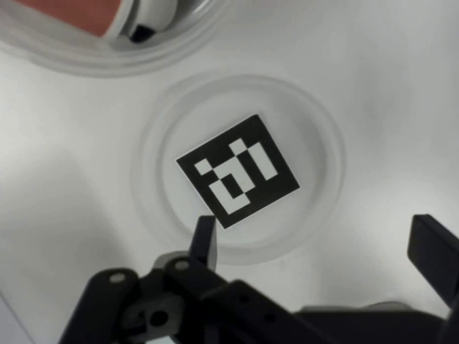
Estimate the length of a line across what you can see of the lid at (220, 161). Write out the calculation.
True span ≈ 12.7 cm
Edges: (142, 135), (337, 200)
Span in the image = √((337 - 142)² + (200 - 135)²) = 206 px
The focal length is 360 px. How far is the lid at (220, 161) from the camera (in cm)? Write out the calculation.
Distance from the camera = focal length · true span / span in the image = 360 · 12.7 / 206 = 22.2 cm
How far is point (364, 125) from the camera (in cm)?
21.5
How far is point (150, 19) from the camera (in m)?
0.128
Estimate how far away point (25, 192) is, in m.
0.216
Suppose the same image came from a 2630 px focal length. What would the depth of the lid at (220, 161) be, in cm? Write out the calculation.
Distance from the camera = focal length · true span / span in the image = 2630 · 12.7 / 206 = 162.1 cm
